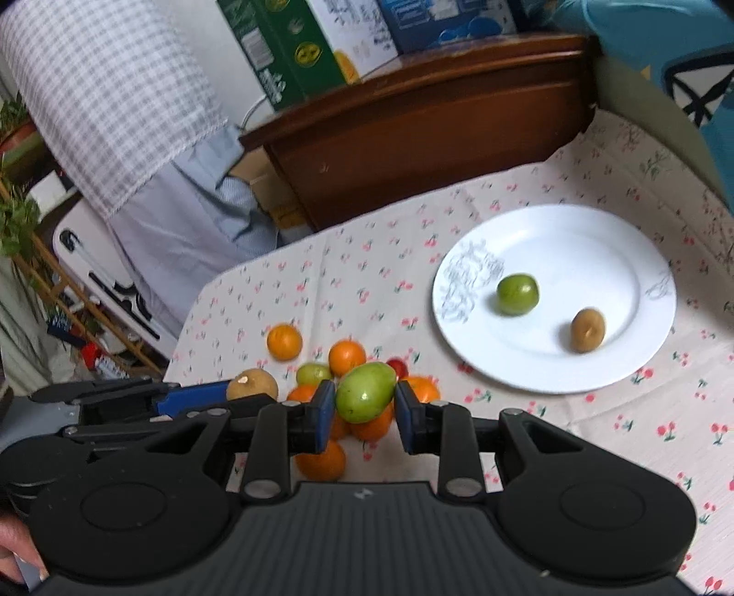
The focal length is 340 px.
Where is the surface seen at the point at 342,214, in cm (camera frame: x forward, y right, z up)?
(50.9, -3.2, 14.3)

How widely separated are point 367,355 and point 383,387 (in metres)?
0.142

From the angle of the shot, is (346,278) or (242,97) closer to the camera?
(346,278)

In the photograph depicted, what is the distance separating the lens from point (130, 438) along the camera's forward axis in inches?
4.35

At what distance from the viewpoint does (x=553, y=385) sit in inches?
7.36

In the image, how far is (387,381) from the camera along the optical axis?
0.145 m

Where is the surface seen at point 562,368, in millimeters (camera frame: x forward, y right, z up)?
(193, 129, -39)

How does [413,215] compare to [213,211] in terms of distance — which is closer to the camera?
[413,215]

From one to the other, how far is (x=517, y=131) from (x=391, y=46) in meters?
0.340

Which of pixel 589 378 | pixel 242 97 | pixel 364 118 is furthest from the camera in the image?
pixel 242 97

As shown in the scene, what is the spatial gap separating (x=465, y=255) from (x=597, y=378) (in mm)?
167

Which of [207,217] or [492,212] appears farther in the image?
[207,217]

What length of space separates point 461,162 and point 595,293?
0.268 m

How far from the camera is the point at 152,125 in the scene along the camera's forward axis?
0.498 meters

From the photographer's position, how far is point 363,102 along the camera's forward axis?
1.180 feet

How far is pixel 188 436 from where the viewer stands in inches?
3.09

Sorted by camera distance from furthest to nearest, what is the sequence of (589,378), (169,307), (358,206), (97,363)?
(97,363) > (169,307) > (358,206) > (589,378)

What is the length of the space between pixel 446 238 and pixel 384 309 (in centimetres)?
10.7

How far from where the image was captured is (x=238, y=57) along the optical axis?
666 millimetres

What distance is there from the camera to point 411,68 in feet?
1.045

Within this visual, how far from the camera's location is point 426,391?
214 millimetres

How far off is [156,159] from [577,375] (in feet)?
2.371

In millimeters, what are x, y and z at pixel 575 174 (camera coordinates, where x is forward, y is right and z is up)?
(327, 253, 159)
